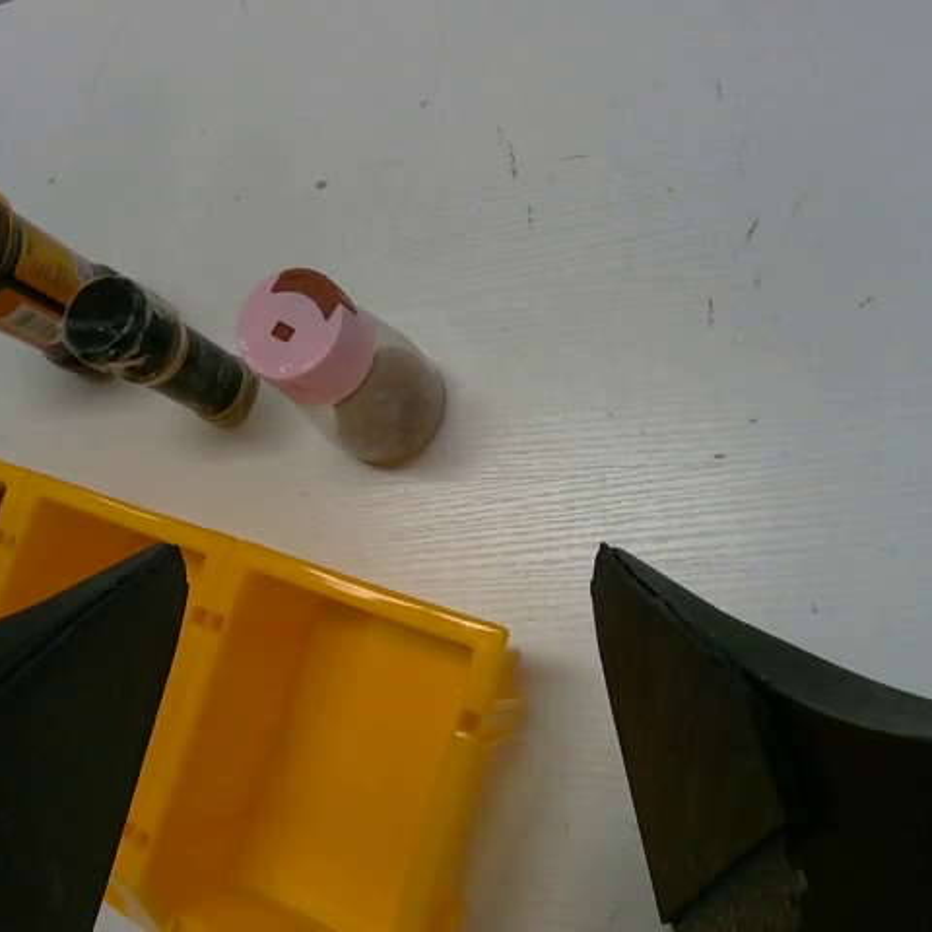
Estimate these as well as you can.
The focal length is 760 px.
**Should you shift left or right to be lined up with the pink-lidded shaker?**
left

**How far forward, along the gripper's axis, is the pink-lidded shaker from the tips of the jaws? Use cm. Leave out the unit.**
14.2

